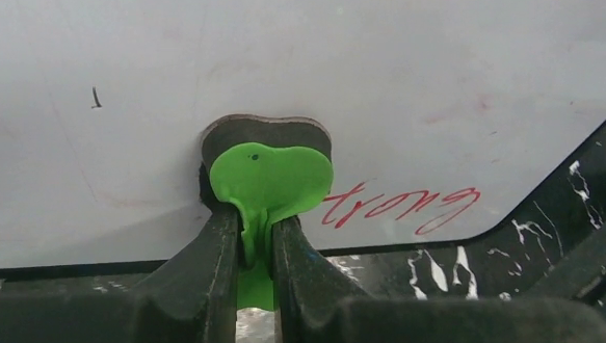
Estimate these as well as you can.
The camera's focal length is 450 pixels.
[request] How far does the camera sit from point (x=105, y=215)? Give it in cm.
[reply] 14.6 cm
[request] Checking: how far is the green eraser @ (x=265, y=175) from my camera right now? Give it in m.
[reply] 0.119 m
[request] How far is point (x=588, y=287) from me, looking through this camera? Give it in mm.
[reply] 276 mm
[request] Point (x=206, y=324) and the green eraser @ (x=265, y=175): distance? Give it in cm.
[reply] 5.9 cm
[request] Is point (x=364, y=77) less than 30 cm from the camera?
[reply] yes
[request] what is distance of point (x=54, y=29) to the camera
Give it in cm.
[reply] 9.5 cm
